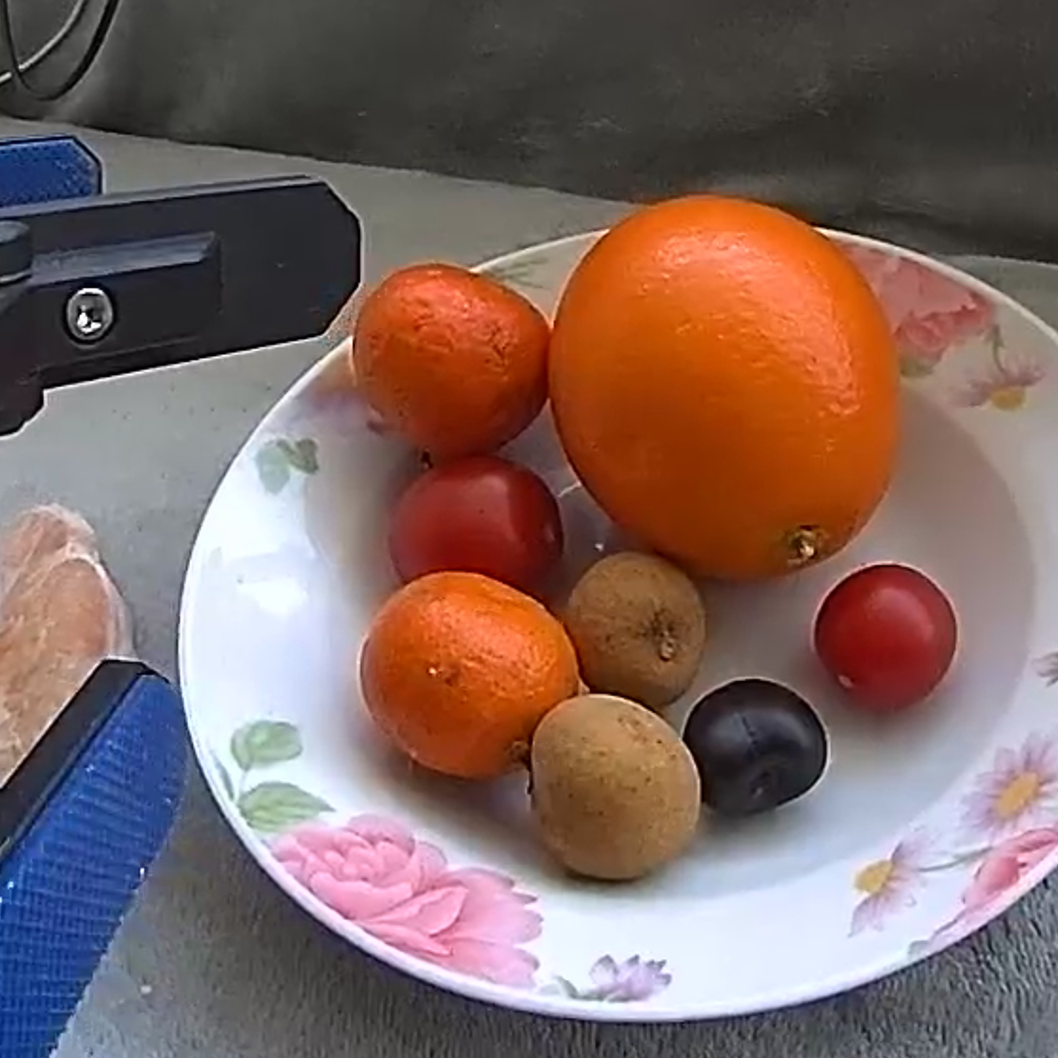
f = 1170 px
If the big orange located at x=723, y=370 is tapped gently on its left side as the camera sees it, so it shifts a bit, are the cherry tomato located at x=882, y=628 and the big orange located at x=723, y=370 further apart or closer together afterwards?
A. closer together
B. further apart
A
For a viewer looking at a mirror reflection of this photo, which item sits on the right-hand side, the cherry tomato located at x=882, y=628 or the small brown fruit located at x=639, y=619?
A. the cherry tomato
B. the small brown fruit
B
